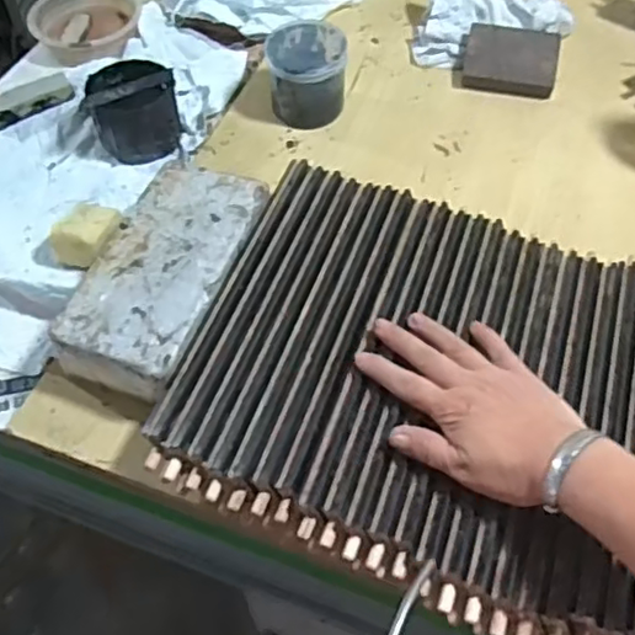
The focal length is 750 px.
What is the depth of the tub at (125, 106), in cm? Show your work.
Endpoints: (131, 60), (131, 165)
Real span ≈ 10.9 cm
Span in the image = 165 − 60 = 105 px
Depth = focal length × real span / span in the image = 750 × 10.9 / 105 = 77.9 cm
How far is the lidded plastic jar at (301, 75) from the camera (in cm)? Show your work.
Endpoints: (305, 21), (305, 130)
Real span ≈ 11.6 cm
Span in the image = 130 − 21 = 109 px
Depth = focal length × real span / span in the image = 750 × 11.6 / 109 = 79.8 cm
